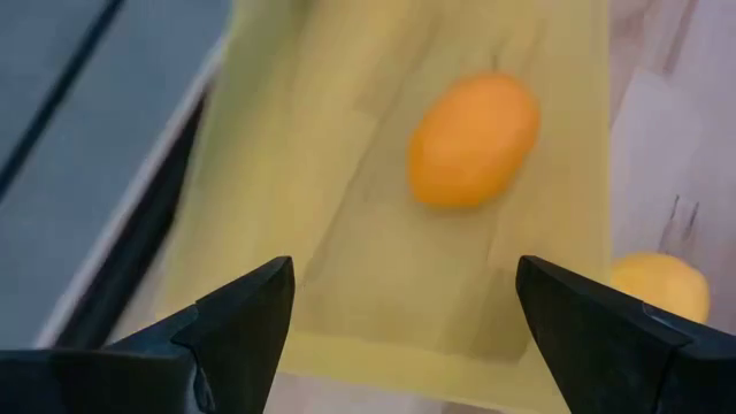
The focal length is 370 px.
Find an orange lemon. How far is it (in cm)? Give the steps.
Pixel: (474, 140)
Edges: (432, 205), (512, 77)
Size in pixels = √((512 − 432)² + (205 − 77)²) = 151 px
True size ≈ 7.8 cm
Depth = focal length × true size / size in pixels = 370 × 7.8 / 151 = 19.1 cm
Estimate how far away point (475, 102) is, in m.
0.181
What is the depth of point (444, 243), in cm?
22.0
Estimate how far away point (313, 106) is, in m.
0.253
